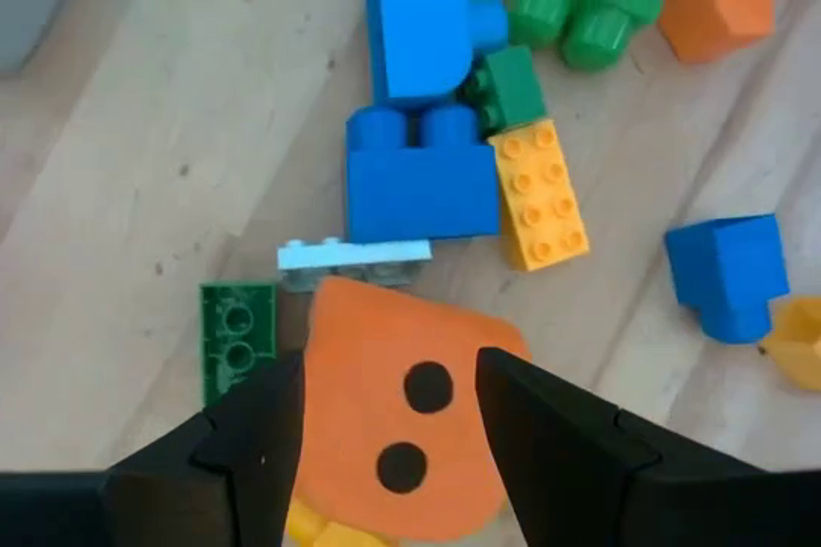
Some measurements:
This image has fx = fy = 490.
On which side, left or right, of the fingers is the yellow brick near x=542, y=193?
right
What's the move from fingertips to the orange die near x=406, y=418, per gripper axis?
1.0 centimeters to the right; 3.8 centimeters down; 3.3 centimeters forward
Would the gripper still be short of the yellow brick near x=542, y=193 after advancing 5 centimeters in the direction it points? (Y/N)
Y
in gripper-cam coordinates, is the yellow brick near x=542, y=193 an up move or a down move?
up
